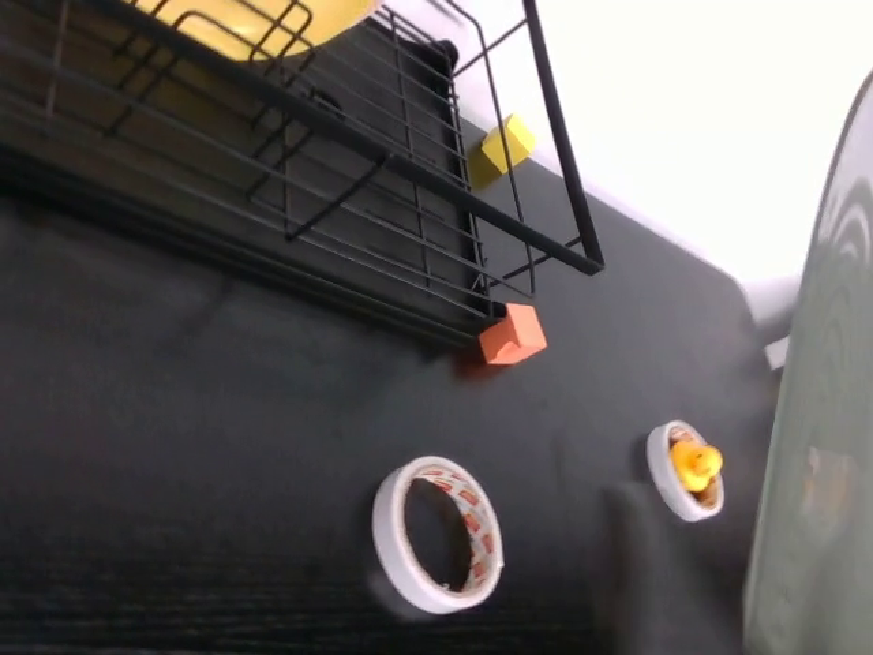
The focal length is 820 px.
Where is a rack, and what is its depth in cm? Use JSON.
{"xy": [307, 171], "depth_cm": 59.8}
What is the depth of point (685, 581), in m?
0.711
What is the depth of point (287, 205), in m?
0.549
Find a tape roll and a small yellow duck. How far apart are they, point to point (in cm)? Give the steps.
Tape roll: at (411, 569), depth ≈ 8.7 cm
Small yellow duck: at (699, 463), depth ≈ 78.0 cm
Offset in the image plane ≈ 27.1 cm
Depth offset = 78.0 - 8.7 = 69.3 cm
Distance = sqrt(offset in the image plane^2 + depth offset^2) = sqrt(27.1^2 + 69.3^2) = 74.4 cm
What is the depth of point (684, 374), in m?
0.910
